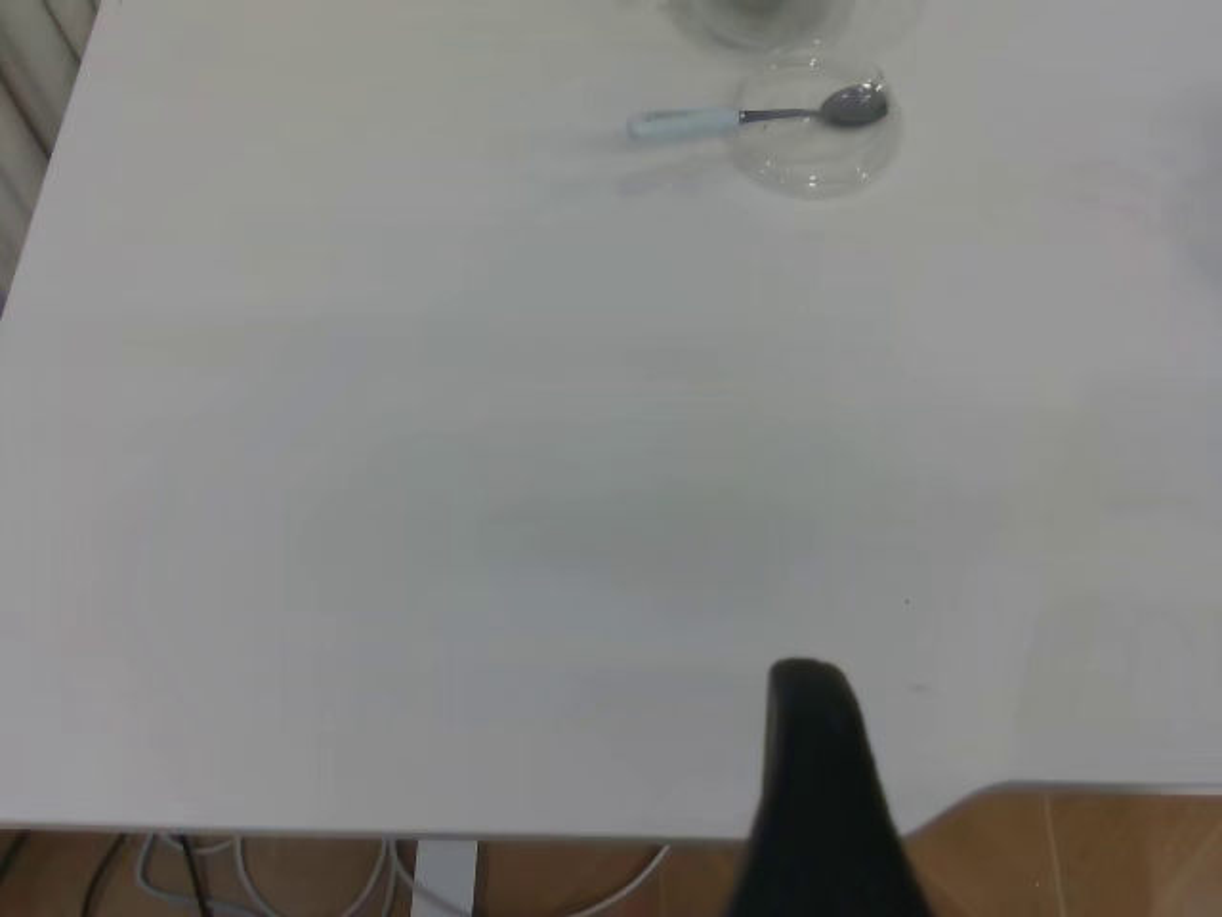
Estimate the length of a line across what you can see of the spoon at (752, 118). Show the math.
True size ~ 13.2 cm
Edge pixels: (630, 135), (887, 101)
Apparent size = sqrt((887 - 630)**2 + (135 - 101)**2) = 259 px
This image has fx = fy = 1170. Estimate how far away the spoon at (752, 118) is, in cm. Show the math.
Distance from the camera = focal length * true size / apparent size = 1170 * 13.2 / 259 = 59.6 cm
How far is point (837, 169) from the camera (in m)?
0.583
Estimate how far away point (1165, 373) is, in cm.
52.9
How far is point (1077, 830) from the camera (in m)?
1.233
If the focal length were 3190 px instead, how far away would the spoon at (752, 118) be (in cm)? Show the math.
Distance from the camera = focal length * true size / apparent size = 3190 * 13.2 / 259 = 162.6 cm
